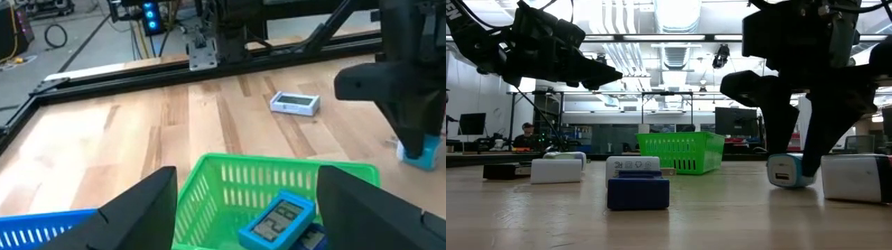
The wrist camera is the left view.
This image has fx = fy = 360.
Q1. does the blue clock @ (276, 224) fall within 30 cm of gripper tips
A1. Yes.

